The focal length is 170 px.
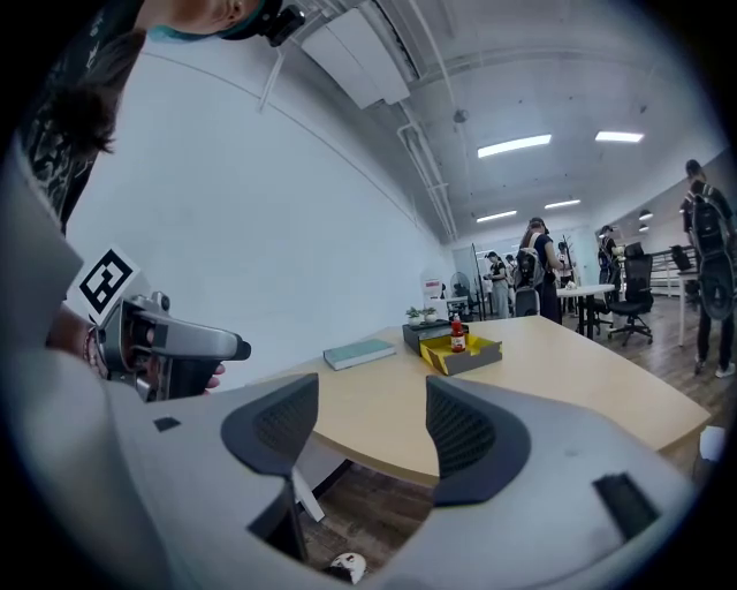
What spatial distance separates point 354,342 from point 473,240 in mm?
5467

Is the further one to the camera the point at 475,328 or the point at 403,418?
the point at 475,328

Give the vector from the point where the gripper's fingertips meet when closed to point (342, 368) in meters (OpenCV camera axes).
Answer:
(-0.080, 0.214, 0.468)

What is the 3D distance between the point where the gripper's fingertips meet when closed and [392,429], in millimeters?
240

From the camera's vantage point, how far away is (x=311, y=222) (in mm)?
890

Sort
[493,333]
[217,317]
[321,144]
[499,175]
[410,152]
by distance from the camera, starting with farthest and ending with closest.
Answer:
1. [499,175]
2. [410,152]
3. [321,144]
4. [493,333]
5. [217,317]

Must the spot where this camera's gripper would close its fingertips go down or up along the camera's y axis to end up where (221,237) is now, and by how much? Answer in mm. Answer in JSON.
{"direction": "up", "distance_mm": 246}

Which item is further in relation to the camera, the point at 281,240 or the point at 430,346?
the point at 281,240

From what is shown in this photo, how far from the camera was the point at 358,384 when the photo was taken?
44.9 centimetres

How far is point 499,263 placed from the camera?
3.279 meters

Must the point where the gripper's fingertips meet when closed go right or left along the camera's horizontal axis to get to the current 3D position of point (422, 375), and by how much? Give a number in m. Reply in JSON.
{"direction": "right", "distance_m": 0.161}

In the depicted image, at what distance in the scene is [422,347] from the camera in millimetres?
578

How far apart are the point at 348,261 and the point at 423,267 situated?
2.119 metres

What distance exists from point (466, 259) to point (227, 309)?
5.841 metres

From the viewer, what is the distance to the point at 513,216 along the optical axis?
4.238 meters

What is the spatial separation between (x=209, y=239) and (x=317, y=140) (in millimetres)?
1099

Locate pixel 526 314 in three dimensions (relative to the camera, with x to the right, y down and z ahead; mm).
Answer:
(1726, 239, 1481)

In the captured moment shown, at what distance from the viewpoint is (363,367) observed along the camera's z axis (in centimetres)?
57.9

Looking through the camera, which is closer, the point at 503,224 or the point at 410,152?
the point at 410,152

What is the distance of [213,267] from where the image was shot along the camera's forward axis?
469 mm

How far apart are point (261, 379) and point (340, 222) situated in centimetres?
99.7

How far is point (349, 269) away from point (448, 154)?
3.681 metres

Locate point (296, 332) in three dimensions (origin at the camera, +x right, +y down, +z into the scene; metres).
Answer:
(-0.309, 0.177, 0.715)

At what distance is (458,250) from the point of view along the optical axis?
506.9 cm

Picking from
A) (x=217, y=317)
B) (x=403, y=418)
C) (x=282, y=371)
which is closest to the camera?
(x=403, y=418)

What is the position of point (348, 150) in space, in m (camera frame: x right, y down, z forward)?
(-0.181, -1.341, 1.370)

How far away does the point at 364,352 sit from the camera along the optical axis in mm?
650
